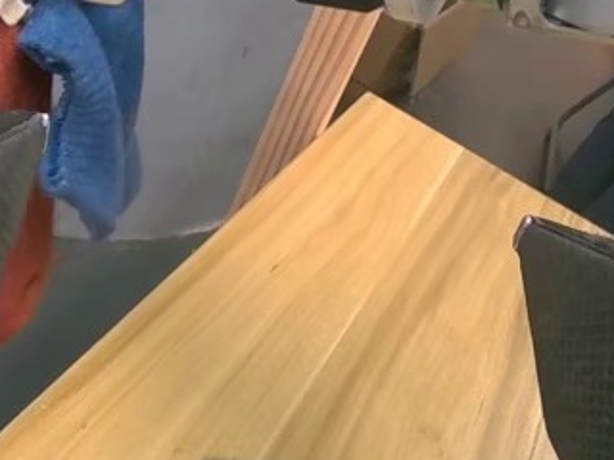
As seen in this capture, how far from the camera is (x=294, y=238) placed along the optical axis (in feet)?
1.790

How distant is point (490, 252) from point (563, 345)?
0.470 metres

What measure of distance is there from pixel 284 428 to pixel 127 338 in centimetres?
10.9

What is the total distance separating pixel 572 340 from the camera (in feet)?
0.319

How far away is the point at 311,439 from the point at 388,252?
0.523 ft

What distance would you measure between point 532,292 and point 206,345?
14.88 inches

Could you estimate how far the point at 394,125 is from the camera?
0.663m

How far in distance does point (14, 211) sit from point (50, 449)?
1.113 ft

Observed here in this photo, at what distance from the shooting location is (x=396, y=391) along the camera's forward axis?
1.536 ft

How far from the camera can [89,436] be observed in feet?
1.334

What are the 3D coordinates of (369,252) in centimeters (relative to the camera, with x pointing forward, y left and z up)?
(54.4, -4.2, -1.5)

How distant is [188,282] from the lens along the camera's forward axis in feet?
1.664

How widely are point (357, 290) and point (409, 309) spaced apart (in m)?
0.036

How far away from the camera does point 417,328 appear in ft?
1.656

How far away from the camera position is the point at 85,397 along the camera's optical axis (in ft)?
1.392

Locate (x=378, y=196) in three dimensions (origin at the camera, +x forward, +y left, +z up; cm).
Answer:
(58.7, -5.4, 2.6)

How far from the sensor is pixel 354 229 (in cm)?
55.9

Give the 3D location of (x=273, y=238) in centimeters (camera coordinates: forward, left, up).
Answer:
(54.4, 2.5, -0.6)
